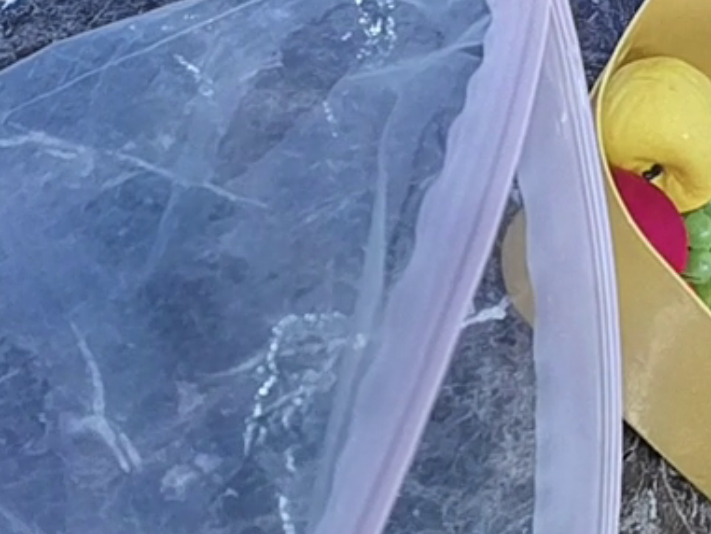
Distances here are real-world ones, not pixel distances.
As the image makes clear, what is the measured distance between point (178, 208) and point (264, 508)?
0.464 ft

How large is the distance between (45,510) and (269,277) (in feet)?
0.468

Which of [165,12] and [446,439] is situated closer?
[446,439]

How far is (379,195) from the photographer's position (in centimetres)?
31.5

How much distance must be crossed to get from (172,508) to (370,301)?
128 mm

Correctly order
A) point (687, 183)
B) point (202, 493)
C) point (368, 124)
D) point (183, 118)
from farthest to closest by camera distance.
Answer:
point (368, 124)
point (183, 118)
point (687, 183)
point (202, 493)

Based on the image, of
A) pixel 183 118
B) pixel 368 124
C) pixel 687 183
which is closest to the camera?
pixel 687 183

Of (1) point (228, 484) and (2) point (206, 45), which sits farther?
(2) point (206, 45)

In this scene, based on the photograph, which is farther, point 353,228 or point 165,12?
point 165,12

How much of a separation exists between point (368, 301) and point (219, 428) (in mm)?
89

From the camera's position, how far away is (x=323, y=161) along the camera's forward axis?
316 millimetres

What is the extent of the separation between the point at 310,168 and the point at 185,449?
0.146 m

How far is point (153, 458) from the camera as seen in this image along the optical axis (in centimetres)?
24.8

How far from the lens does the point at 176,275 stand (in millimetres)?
279

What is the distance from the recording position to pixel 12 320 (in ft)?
0.826

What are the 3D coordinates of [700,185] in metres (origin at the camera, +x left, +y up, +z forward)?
(-0.169, 0.039, 0.281)

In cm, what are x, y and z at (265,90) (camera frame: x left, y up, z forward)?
(4.6, 9.2, 32.4)

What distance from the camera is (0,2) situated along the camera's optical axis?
308mm

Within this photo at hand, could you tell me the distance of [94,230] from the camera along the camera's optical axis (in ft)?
0.906

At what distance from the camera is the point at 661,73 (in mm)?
278

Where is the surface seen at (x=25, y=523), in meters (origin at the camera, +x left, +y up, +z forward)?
(0.134, -0.107, 0.224)

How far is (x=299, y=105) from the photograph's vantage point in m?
0.325

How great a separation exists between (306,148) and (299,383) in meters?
0.118
